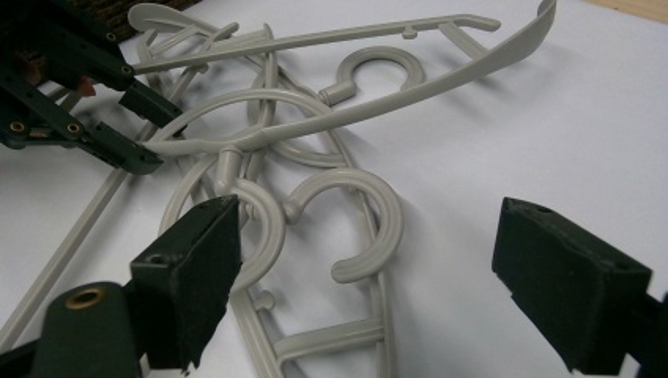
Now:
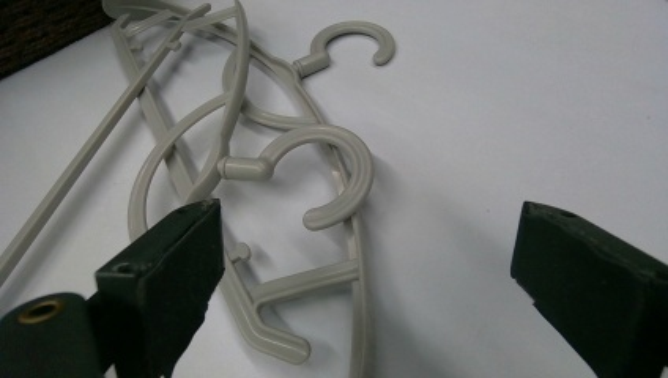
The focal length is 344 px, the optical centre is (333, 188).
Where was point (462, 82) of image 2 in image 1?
[494, 123]
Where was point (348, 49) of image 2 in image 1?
[375, 76]
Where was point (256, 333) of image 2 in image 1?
out of view
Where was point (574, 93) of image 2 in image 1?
[614, 142]
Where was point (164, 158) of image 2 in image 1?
[191, 193]
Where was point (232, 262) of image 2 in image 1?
[256, 311]
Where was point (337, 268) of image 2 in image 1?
[363, 331]
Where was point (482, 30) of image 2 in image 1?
[518, 64]
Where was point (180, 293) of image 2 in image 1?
on the gripper
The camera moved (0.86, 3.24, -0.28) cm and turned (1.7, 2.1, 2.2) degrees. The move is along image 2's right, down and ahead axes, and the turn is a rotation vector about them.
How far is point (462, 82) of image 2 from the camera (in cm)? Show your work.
Match in image 1: (494, 123)
Lens distortion: small
With the camera's turn undone = (494, 123) rotated by (-1.7, -2.1, -2.2) degrees = (476, 129)
Shift in y = 129 − 82 = 47 px
Pixels from centre = 129 − 188 = -59 px
Depth = (focal length × move down − pixels from centre × move ahead) / shift = (344 × 3.24 − (-59) × (-0.28)) / 47 = (1114.56 − 16.52) / 47 = 1098.04 / 47 = 23.4 cm
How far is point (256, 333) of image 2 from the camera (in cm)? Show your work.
Match in image 1: out of view, so can't triangulate
Depth by eye ≈ 14.3 cm
